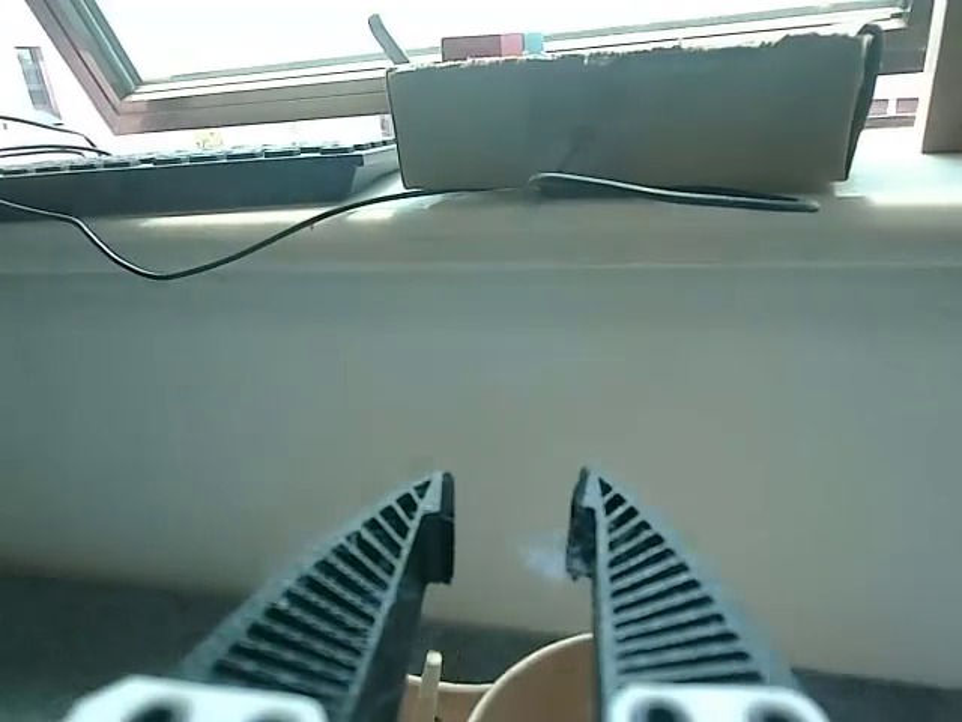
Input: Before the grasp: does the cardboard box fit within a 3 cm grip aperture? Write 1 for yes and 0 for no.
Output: 0
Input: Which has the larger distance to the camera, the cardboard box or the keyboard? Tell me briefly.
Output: That would be the keyboard.
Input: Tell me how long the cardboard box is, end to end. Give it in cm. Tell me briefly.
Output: Maybe 17.4 cm.
